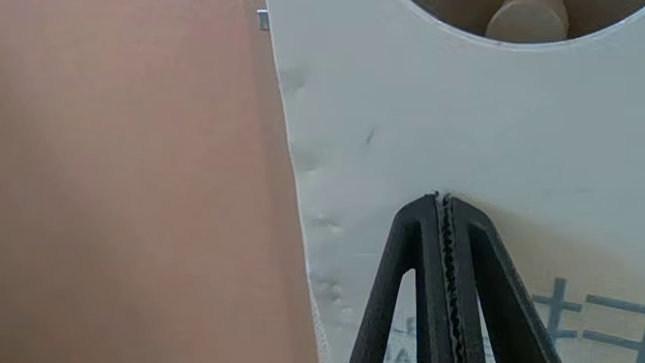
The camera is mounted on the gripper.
* **the spot at <6, 162> depth:** 38 centimetres
* **the spot at <240, 7> distance from lens:** 27 centimetres
* **camera depth of the spot at <223, 304>:** 35 centimetres
* **the spot at <74, 21> depth from viewpoint:** 32 centimetres
* **the spot at <223, 304> → the spot at <127, 140> length:** 10 centimetres
* **distance from camera to the spot at <158, 134>:** 32 centimetres
* **camera range to the spot at <127, 140>:** 33 centimetres
* **the spot at <74, 21> / the spot at <158, 134> distance:** 6 centimetres
